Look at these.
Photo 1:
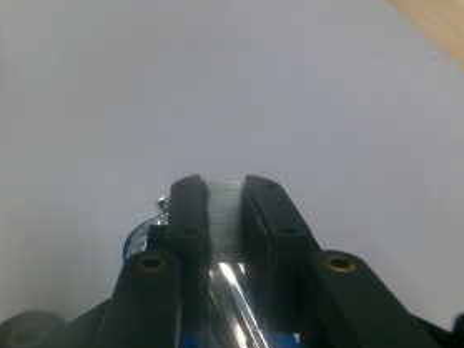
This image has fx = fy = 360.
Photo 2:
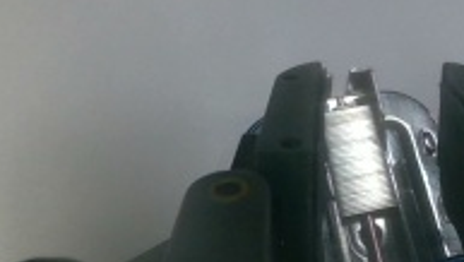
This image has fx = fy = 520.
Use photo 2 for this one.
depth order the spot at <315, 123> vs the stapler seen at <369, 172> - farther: The stapler seen at <369, 172>
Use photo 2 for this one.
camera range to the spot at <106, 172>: 16 cm
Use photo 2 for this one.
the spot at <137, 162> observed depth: 16 cm
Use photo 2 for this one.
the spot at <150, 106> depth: 16 cm
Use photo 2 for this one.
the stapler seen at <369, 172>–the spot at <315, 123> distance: 3 cm
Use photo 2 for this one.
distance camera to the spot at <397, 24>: 16 cm
